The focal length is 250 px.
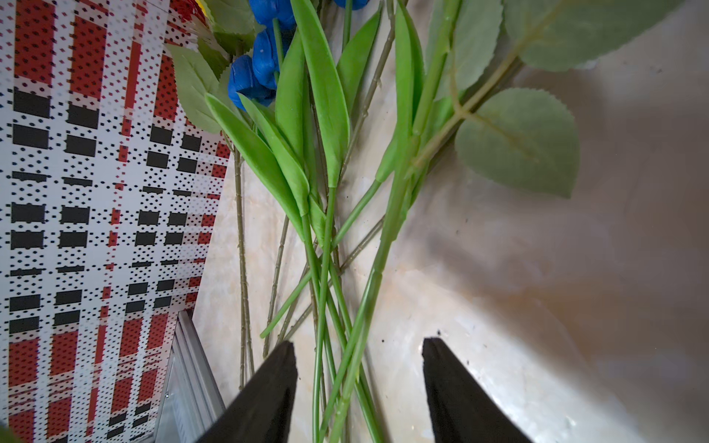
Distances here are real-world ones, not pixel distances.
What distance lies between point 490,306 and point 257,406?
0.108 meters

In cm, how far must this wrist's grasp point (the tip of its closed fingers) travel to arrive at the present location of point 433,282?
6.5

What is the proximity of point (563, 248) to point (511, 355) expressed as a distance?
51 millimetres

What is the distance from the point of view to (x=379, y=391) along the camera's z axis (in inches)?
6.30

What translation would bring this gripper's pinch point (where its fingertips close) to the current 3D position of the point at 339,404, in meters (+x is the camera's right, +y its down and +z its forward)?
(-0.011, 0.057, 0.058)

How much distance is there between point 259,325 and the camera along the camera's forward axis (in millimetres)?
260

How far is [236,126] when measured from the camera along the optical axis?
17.1cm

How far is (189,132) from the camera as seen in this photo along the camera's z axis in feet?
1.126

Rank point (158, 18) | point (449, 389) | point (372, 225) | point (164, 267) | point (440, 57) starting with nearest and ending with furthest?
point (449, 389) < point (440, 57) < point (372, 225) < point (158, 18) < point (164, 267)

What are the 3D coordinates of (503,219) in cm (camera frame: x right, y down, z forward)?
(7.1, 0.1, 12.0)

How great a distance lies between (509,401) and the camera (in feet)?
0.375

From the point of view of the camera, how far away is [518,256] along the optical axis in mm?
115

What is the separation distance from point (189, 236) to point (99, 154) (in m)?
0.149

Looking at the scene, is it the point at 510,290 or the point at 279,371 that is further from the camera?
the point at 510,290

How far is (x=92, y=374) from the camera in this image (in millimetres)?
379

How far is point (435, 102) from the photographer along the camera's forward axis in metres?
0.103

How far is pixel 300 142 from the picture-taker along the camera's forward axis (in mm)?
173

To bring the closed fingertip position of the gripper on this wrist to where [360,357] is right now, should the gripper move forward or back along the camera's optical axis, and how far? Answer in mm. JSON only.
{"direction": "forward", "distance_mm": 40}

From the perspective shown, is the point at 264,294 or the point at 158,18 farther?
the point at 158,18

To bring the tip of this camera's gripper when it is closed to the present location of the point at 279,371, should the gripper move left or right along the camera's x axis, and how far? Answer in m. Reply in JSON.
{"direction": "left", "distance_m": 0.025}

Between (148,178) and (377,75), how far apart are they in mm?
337

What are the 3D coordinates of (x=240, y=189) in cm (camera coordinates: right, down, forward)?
(-14.2, -3.2, 30.4)

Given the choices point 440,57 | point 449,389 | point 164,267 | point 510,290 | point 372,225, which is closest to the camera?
point 449,389

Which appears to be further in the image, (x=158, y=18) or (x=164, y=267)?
(x=164, y=267)

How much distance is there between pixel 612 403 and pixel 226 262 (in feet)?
1.145

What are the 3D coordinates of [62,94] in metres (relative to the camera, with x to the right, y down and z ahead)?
(-0.303, -0.118, 0.255)

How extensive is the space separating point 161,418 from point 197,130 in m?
0.492
